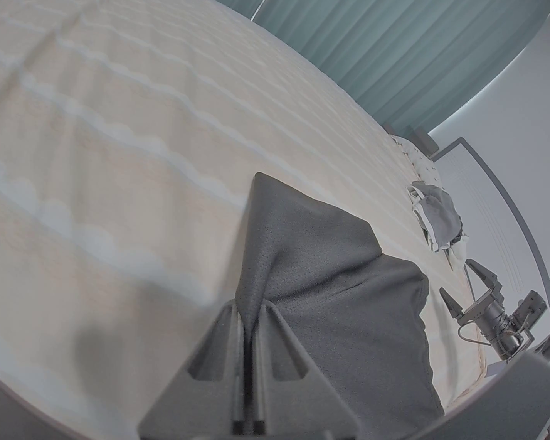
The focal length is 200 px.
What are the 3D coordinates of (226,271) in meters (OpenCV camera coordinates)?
(-0.030, 0.032, 0.120)

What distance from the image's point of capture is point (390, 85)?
125.8cm

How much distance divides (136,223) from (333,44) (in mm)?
1642

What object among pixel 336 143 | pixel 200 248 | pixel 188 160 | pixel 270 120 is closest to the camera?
pixel 200 248

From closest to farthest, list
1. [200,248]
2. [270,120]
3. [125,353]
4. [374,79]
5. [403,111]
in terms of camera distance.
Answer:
[125,353]
[200,248]
[270,120]
[374,79]
[403,111]

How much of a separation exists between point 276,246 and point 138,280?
0.086 meters

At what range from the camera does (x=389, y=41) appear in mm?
993

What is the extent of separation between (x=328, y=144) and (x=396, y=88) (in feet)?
5.090

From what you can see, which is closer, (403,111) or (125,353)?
(125,353)

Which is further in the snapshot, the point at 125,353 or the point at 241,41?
the point at 241,41

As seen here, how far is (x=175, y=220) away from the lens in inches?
4.44

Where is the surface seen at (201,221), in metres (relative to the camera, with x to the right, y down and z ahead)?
(-0.047, 0.001, 0.125)

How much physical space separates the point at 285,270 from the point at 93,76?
23.1cm

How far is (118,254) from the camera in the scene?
8.3 cm

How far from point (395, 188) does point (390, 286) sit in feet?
1.288

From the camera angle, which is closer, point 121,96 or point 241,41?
point 121,96

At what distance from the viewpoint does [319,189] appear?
241 millimetres

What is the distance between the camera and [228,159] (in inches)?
6.58

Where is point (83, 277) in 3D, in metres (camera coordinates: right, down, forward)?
(-0.088, 0.030, 0.067)

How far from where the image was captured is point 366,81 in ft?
4.150

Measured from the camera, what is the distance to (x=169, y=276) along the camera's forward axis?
0.097 meters

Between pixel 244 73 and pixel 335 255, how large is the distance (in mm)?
311

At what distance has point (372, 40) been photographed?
39.82 inches
